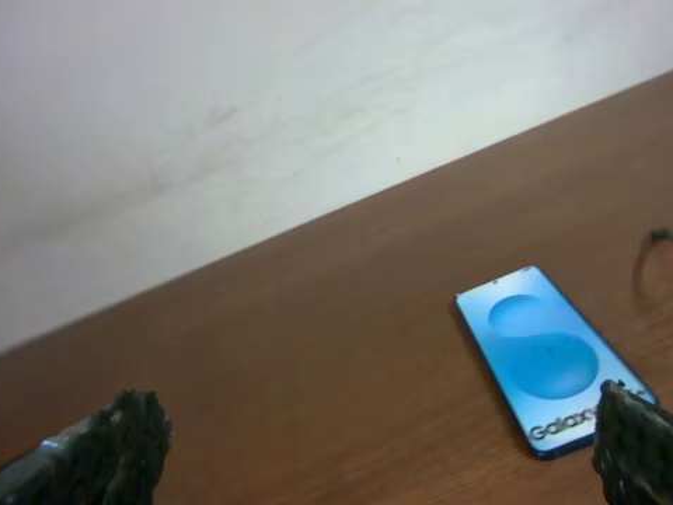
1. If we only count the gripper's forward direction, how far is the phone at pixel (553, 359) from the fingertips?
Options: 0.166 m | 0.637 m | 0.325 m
0.166 m
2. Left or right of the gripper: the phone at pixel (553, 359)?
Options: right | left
right
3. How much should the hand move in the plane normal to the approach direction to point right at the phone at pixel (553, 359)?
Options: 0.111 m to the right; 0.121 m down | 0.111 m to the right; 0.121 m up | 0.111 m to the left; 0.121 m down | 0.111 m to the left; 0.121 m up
0.111 m to the right; 0.121 m down
